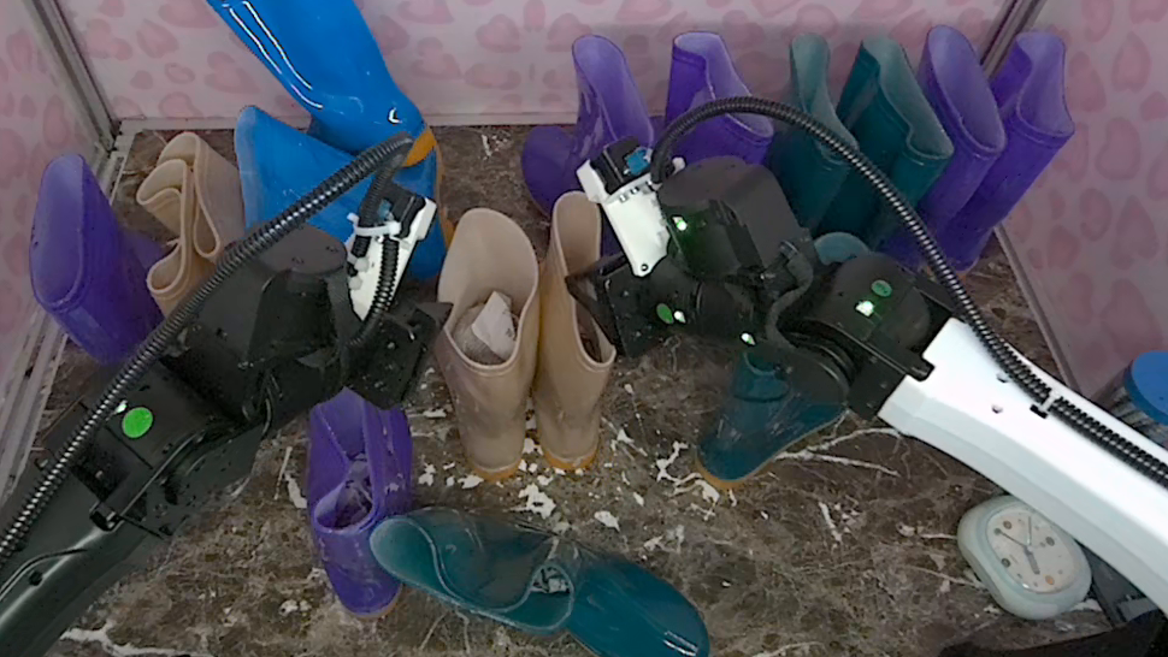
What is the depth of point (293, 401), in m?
0.52
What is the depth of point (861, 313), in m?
0.49
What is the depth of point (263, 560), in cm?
86.8
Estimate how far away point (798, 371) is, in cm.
50.6
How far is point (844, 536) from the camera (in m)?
0.88
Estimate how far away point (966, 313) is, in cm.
47.4
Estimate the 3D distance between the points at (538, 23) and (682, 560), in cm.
65.3
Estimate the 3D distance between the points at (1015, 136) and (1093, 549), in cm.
50.8
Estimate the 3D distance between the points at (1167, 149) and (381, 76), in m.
0.82
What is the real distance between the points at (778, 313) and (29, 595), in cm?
41.2
